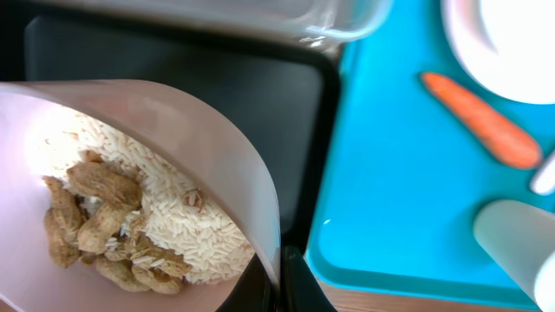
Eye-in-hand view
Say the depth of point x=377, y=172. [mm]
269
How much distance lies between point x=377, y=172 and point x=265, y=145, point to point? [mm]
110
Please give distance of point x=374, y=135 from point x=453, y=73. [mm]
85
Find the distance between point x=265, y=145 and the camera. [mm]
259
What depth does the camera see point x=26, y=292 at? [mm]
111
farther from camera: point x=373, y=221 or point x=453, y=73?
point x=373, y=221
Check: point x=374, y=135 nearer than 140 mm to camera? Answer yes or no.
No
